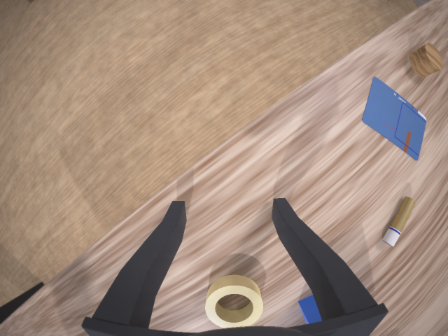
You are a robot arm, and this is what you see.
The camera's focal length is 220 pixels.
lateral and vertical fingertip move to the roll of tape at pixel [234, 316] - Right: 0.004 meters and down: 0.093 meters.
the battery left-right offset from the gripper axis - Right: 0.163 meters.
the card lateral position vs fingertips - Right: 0.167 meters.
